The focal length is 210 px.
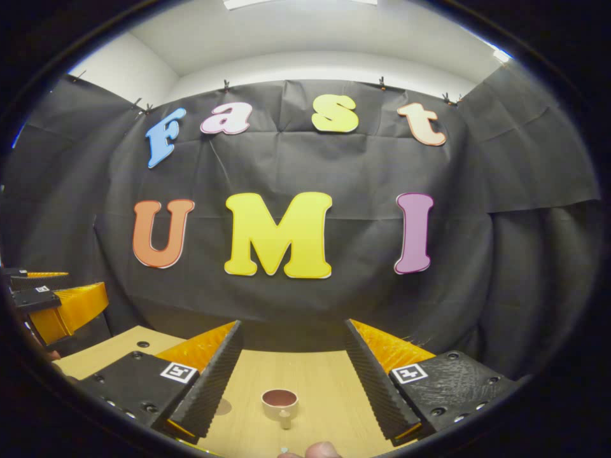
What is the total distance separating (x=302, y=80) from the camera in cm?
73.1

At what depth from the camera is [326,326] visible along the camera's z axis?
1.953 ft

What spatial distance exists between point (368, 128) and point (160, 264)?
0.98 metres

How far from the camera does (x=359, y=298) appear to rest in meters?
0.59

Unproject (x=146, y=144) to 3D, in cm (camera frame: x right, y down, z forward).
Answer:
(-75.0, -47.0, 66.3)

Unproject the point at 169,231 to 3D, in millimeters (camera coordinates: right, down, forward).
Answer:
(-483, 6, 611)

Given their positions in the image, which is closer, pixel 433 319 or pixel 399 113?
pixel 433 319

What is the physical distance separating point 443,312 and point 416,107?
1.03 m

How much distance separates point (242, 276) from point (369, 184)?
0.53 meters

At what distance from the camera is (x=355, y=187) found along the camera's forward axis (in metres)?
0.64

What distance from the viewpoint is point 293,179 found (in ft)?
2.12

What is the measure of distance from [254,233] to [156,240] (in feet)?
1.28

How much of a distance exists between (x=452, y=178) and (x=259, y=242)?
30.74 inches

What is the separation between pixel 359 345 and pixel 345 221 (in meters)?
0.53

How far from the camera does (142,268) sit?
1.899 ft

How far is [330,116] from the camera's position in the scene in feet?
2.29

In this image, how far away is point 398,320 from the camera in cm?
60.1

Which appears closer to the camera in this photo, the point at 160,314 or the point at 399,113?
the point at 160,314

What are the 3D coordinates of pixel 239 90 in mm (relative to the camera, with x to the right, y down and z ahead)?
(-304, -762, 722)

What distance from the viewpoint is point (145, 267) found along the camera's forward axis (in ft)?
1.90

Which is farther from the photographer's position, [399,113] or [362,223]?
[399,113]
